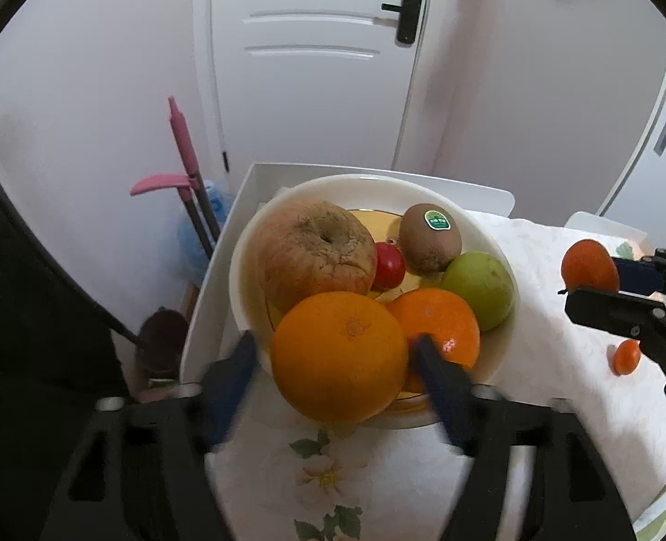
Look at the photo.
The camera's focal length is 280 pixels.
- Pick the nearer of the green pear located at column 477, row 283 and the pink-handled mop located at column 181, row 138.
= green pear
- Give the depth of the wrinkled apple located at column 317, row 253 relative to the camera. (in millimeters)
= 134
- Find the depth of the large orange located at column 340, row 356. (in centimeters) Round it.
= 9
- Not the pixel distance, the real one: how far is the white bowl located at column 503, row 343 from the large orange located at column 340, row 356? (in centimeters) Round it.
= 12
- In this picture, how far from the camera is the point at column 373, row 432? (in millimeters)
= 144
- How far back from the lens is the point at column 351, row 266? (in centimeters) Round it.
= 14
